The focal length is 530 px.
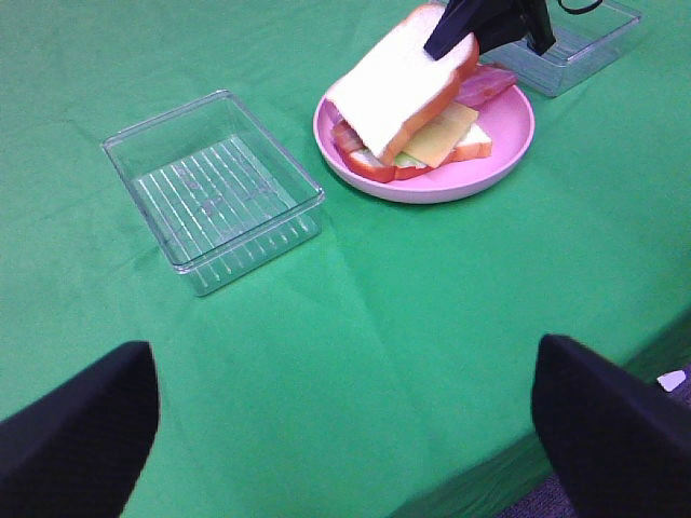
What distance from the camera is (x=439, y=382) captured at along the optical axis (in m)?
0.38

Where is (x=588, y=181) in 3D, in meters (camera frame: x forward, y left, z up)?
(0.490, -0.224, 0.049)

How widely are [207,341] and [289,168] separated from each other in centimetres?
16.4

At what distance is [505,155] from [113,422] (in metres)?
0.46

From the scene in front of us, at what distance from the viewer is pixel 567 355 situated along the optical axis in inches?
4.16

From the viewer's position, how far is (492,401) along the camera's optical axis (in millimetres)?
365

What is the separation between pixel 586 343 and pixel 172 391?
301 mm

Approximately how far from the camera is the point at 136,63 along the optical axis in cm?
67.9

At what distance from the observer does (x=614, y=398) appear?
0.297 feet

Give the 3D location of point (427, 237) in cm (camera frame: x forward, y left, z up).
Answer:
(46.1, -7.2, -0.2)

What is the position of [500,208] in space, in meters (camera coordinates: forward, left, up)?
(0.476, -0.140, 0.024)

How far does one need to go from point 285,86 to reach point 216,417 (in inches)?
15.43

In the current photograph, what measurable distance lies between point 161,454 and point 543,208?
1.186 ft

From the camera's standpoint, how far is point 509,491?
1.282ft

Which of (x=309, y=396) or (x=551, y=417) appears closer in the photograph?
(x=551, y=417)

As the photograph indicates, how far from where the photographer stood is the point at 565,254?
44.0 cm

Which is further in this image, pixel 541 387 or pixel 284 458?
pixel 284 458

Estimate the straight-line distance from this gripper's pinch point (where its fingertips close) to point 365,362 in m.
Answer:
0.28

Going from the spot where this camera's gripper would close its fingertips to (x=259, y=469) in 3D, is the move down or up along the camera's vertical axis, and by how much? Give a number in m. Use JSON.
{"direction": "down", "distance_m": 0.120}

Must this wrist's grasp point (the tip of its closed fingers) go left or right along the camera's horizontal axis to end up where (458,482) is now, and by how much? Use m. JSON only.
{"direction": "right", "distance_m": 0.074}

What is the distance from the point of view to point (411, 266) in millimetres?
443

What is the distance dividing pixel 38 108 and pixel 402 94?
1.437 feet

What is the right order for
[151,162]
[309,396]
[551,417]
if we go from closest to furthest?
1. [551,417]
2. [309,396]
3. [151,162]

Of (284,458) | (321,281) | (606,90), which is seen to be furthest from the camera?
(606,90)

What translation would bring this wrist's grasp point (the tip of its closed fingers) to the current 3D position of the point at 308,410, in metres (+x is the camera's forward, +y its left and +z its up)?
(0.248, 0.024, -0.089)

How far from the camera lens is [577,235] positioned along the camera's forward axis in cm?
45.1
